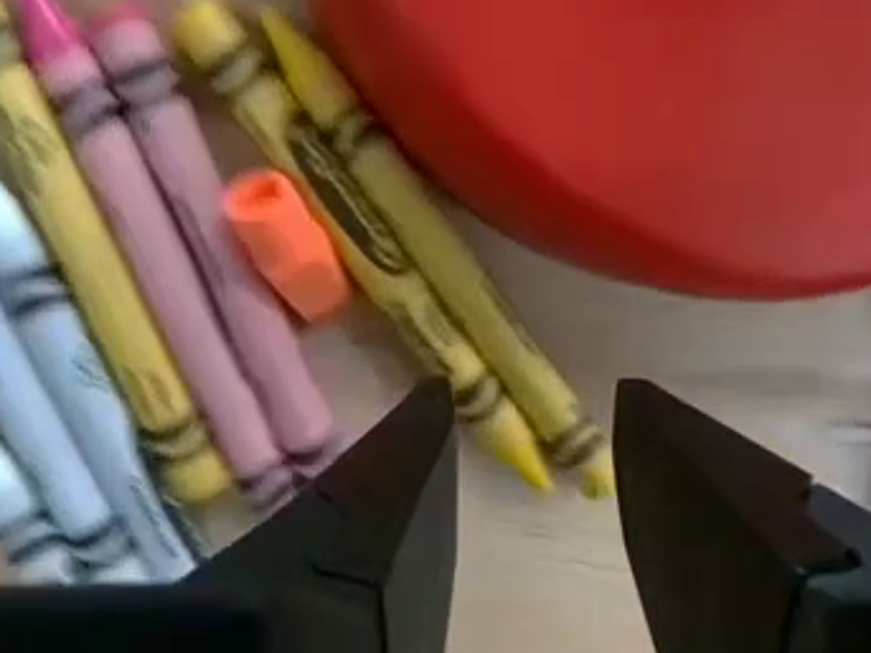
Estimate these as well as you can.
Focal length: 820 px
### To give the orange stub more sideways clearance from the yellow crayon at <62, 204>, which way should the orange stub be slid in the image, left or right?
right

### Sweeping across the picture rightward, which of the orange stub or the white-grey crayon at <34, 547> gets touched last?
the orange stub

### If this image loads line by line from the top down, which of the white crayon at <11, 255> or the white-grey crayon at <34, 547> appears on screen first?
the white crayon

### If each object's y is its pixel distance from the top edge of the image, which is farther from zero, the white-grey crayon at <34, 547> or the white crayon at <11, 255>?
the white-grey crayon

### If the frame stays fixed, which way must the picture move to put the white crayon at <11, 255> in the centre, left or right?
right

